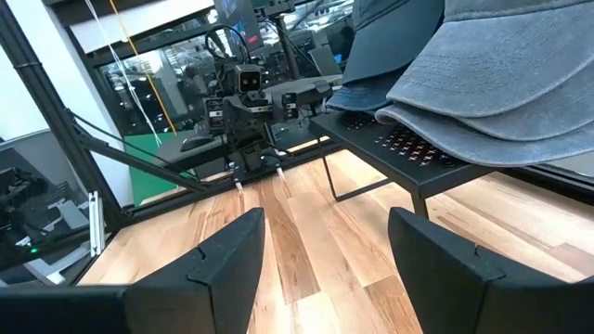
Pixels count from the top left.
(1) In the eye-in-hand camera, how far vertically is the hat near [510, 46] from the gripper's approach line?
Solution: 6.1 centimetres up.
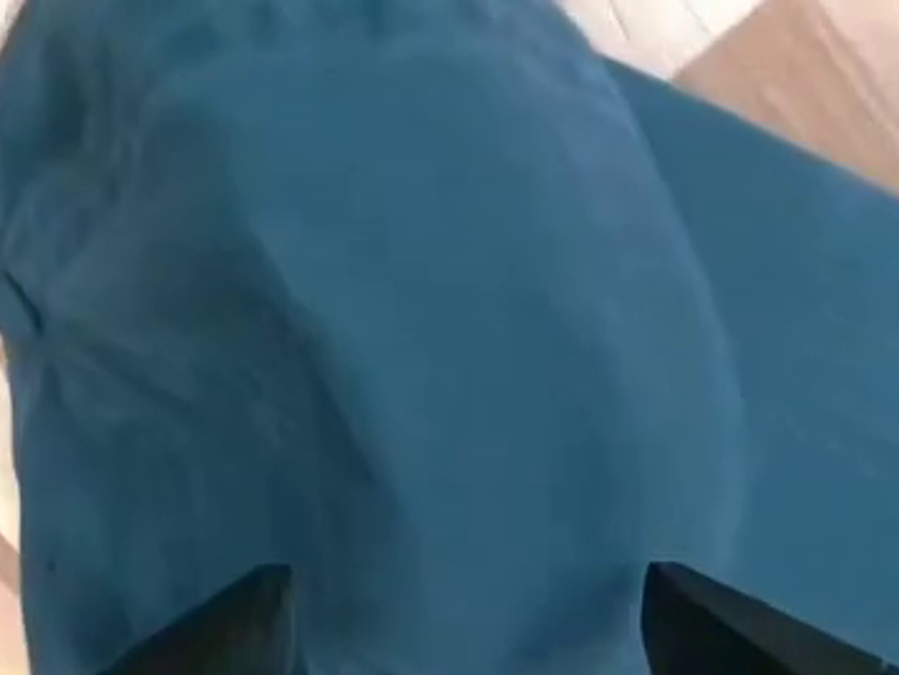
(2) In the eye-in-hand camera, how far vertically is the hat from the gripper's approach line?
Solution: 3.1 centimetres up.
